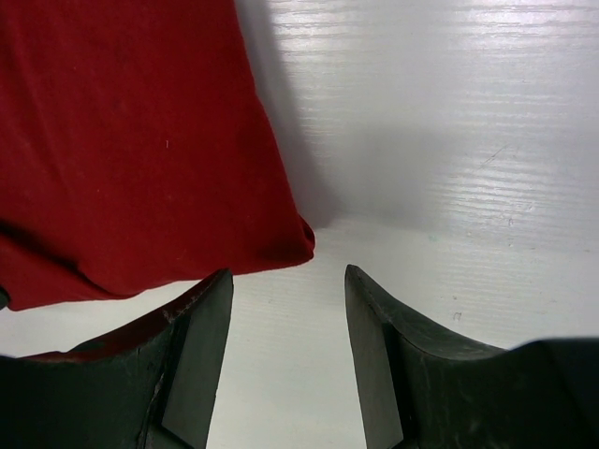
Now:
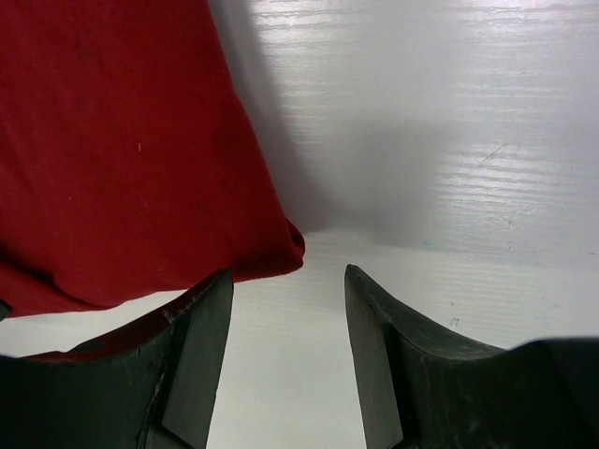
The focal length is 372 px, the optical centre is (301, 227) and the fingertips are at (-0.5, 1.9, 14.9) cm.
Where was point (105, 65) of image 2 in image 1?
[138, 68]
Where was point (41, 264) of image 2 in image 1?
[67, 253]
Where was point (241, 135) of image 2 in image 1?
[262, 134]
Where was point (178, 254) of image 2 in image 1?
[197, 245]
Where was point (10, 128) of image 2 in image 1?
[47, 124]
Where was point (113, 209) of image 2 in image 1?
[137, 201]
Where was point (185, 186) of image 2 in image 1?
[207, 181]
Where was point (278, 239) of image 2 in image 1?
[291, 233]
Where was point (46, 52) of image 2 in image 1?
[84, 56]
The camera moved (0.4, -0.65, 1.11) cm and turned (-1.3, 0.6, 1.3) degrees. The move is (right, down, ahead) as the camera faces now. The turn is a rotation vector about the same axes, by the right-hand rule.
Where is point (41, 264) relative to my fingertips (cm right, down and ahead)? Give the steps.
Same point in image 1: (67, 253)
Lens distortion: small
With the camera's turn undone = (67, 253) rotated by (1.3, -0.6, -1.3) degrees = (62, 250)
Disparity in x = 62 − 41 = 21 px
Pixels from centre = 62 − 301 = -239 px
Depth = (focal length × move right − pixels from centre × move ahead) / disparity = (372 × 0.4 − (-239) × 1.11) / 21 = (148.8 − (-265.29)) / 21 = 414.09 / 21 = 19.7 cm
Right of the camera ≈ -14.0 cm
Down from the camera ≈ 2.0 cm
From the fingertips = (right, down, depth) − fingertips = (-14.0, 2.0, 19.7) − (-0.5, 1.9, 14.9) = (-13.5, 0.1, 4.8) cm
Between the fingers? no
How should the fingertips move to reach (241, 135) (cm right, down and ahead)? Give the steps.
Same point in image 1: (262, 134)
Lens distortion: small
With the camera's turn undone = (262, 134) rotated by (1.3, -0.6, -1.3) degrees = (256, 126)
Disparity in x = 256 − 241 = 15 px
Pixels from centre = 256 − 301 = -45 px
Depth = (focal length × move right − pixels from centre × move ahead) / disparity = (372 × 0.4 − (-45) × 1.11) / 15 = (148.8 − (-49.95)) / 15 = 198.75 / 15 = 13.2 cm
Right of the camera = (x − centre x) × depth / focal length = (241 − 301) × 13.2 / 372 = -2.1 cm
Down from the camera = (y − centre y) × depth / focal length = (135 − 227) × 13.2 / 372 = -3.3 cm
From the fingertips = (right, down, depth) − fingertips = (-2.1, -3.3, 13.2) − (-0.5, 1.9, 14.9) = (-1.6, -5.2, -1.7) cm
Between the fingers? no
